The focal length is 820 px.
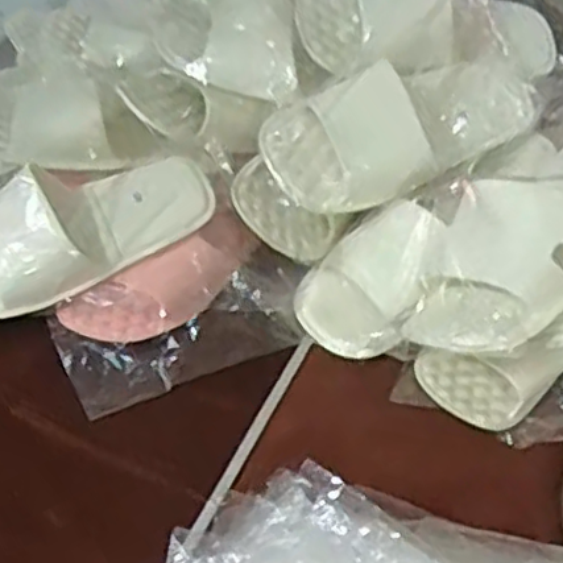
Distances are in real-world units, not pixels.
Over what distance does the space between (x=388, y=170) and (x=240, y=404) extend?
0.759 ft

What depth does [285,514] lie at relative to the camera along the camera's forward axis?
0.52 metres

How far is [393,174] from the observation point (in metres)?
0.71

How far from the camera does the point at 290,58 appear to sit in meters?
0.73

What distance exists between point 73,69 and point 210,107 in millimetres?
131

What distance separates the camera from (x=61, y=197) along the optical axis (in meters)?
0.67

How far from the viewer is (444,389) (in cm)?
66.6

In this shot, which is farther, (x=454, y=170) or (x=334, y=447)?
(x=454, y=170)

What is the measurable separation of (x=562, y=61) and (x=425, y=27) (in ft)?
0.82

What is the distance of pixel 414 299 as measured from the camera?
650 mm

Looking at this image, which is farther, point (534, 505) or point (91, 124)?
point (91, 124)

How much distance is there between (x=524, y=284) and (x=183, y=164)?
0.964 feet

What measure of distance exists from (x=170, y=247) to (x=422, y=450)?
0.26m

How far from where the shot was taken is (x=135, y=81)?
0.74m

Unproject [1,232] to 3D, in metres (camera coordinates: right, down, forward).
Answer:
(-0.230, -0.040, 0.665)

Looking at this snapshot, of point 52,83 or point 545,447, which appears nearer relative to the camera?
point 545,447

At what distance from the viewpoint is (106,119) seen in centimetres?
70.7

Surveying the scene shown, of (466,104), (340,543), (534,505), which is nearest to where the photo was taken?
(340,543)

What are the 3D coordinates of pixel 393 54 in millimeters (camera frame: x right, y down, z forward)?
(92, -187, 735)

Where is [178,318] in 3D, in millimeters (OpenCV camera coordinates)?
(-84, 31, 664)

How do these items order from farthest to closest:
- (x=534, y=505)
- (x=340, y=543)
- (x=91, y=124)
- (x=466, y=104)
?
1. (x=466, y=104)
2. (x=91, y=124)
3. (x=534, y=505)
4. (x=340, y=543)

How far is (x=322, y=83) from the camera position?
733mm

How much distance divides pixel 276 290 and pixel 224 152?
13.3cm
